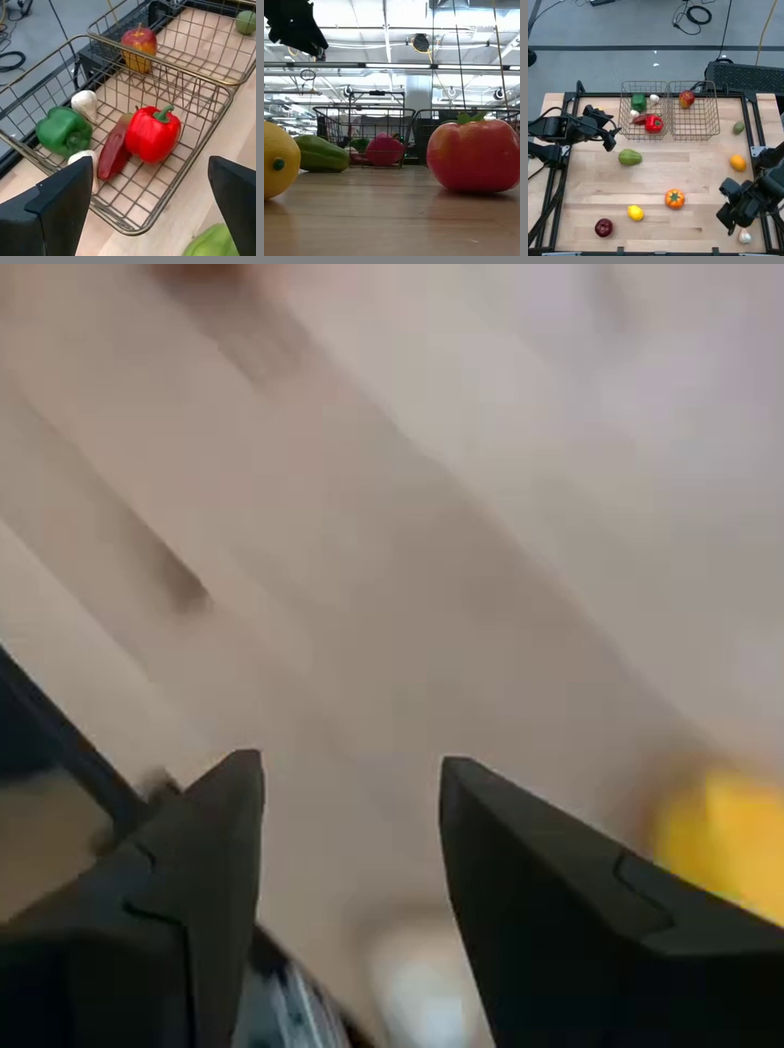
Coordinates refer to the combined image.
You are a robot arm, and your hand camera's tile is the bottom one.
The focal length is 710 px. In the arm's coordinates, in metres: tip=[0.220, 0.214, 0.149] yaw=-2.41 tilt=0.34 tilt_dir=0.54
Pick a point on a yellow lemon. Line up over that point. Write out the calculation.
Yellow lemon: pixel (743, 853)
Going straight down, the gripper lands at: (466, 593)
Error right in the image: about 0.087 m
Error up in the image: about -0.063 m
Image right, in the arm's axes = (cos(yaw), sin(yaw)) = (cos(-2.41), sin(-2.41)) = (-0.744, -0.668)
Image up, in the arm's axes = (-sin(yaw), cos(yaw)) = (0.668, -0.744)
Move = error right * image right + error up * image up = 0.087 * (-0.744, -0.668) + (-0.063) * (0.668, -0.744) = (-0.107, -0.011) m
Target = tip + move = (0.220, 0.214) + (-0.107, -0.011) = (0.113, 0.203) m
Length of the move = sqrt((-0.107)^2 + (-0.011)^2) = 0.108 m
Lined up before moving (within 0.02 m)? 0.108 >= 0.02, so no
